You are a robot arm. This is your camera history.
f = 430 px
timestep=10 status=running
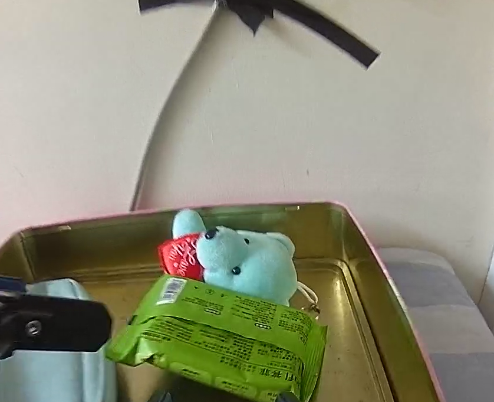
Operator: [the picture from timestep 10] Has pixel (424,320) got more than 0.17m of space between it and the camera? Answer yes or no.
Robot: yes
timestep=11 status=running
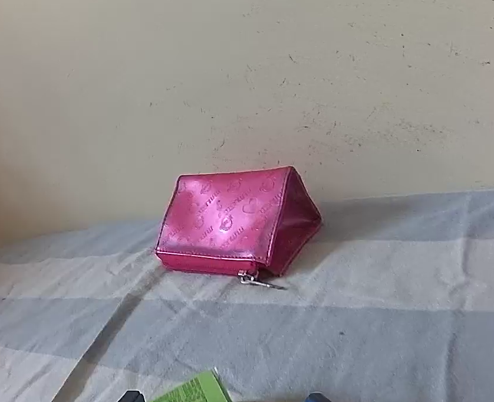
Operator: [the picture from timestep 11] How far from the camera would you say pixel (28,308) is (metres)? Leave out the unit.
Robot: 0.339
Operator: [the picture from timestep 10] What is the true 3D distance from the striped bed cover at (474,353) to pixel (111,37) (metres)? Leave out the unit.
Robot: 0.372
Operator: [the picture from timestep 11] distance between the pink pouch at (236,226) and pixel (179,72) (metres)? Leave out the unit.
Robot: 0.129
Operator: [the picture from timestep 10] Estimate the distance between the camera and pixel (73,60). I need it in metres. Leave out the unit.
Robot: 0.343
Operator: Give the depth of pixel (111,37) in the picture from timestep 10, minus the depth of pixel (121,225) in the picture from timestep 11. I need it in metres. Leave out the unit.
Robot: -0.082
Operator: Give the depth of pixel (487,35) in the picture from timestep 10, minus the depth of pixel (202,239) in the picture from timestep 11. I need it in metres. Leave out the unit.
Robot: 0.044
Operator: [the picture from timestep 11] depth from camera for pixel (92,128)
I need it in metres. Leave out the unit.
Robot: 0.378
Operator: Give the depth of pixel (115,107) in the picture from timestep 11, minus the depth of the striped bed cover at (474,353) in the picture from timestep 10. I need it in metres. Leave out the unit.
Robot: 0.083
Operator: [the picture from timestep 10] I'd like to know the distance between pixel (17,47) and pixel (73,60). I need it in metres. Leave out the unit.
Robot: 0.056
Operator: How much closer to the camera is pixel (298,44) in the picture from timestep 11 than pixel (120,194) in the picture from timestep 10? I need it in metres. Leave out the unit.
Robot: 0.122
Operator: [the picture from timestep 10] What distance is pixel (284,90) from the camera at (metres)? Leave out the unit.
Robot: 0.355
